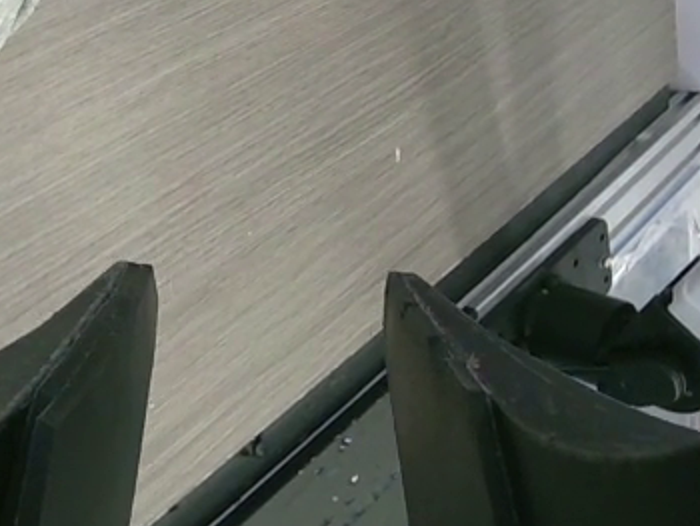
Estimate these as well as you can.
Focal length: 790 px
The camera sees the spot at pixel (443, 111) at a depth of 47 centimeters.
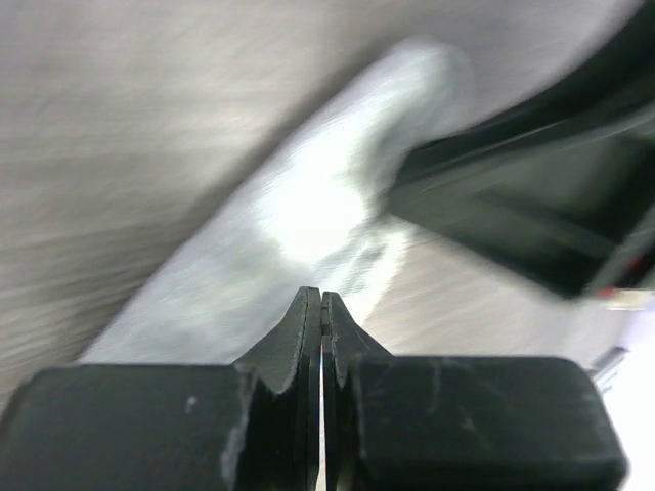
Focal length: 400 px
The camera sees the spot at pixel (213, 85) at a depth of 14 centimeters.
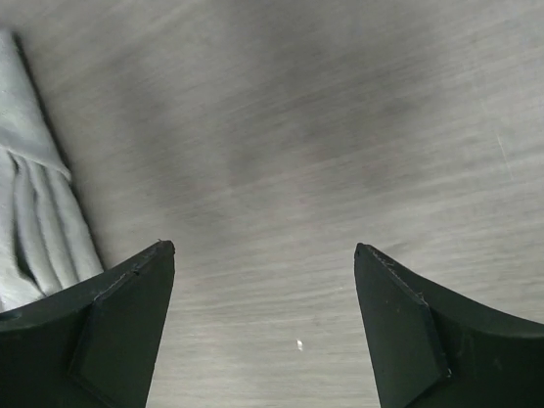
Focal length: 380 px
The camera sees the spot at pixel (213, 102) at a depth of 18 centimeters.
